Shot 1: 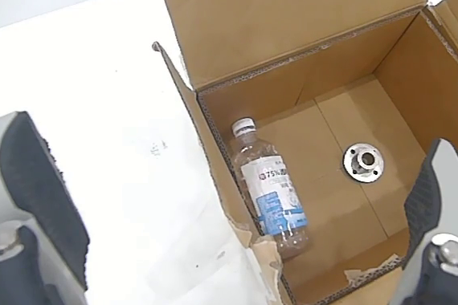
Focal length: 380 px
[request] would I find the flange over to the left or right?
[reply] right
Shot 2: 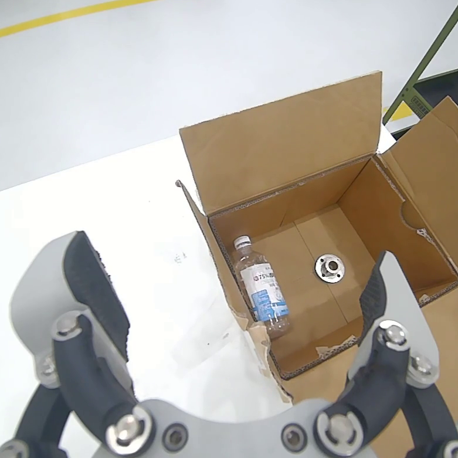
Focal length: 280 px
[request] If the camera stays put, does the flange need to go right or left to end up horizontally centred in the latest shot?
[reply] left
